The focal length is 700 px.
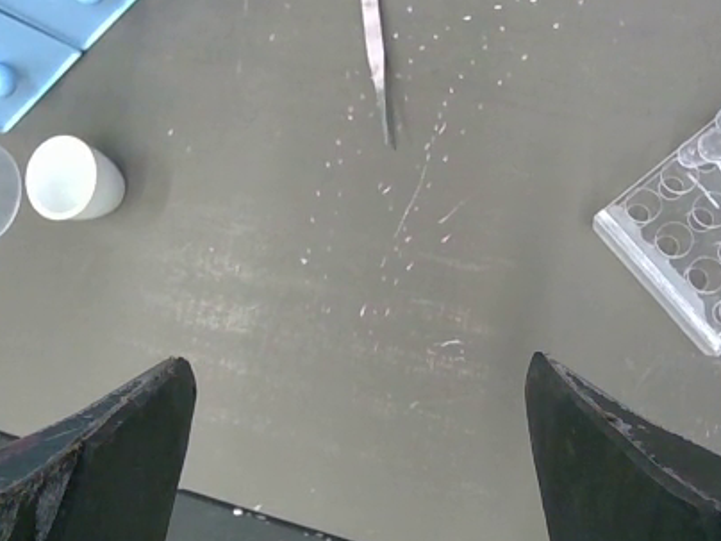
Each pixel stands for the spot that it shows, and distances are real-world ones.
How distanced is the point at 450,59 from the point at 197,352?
20.5 centimetres

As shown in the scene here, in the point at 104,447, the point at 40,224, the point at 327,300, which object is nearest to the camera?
the point at 104,447

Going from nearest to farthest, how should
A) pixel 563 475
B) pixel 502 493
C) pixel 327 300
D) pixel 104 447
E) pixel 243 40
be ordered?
pixel 104 447 < pixel 563 475 < pixel 502 493 < pixel 327 300 < pixel 243 40

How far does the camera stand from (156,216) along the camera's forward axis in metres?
0.399

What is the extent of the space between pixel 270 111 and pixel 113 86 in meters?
0.105

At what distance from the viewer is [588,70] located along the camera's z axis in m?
0.332

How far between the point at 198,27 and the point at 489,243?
20.8 centimetres

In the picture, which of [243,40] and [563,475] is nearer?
[563,475]

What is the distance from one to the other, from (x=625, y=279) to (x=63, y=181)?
293mm

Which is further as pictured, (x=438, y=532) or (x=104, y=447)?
(x=438, y=532)

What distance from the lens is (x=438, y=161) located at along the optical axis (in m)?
0.351

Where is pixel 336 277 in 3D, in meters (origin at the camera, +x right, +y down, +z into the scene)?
(-0.012, 0.004, 0.363)

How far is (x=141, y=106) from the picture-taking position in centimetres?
40.8

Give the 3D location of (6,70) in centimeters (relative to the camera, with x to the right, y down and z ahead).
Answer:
(-19.6, -11.0, 38.9)

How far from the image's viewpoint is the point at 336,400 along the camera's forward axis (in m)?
0.358

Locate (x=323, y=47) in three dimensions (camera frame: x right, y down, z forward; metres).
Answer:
(-0.019, -0.119, 0.375)

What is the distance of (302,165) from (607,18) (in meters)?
0.168

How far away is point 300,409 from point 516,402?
0.111m

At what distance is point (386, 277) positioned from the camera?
35.5 cm

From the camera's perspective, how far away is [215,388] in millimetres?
380

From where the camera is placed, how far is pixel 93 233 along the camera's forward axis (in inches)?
16.19

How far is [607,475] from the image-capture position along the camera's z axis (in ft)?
0.325

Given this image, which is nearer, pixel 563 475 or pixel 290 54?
pixel 563 475
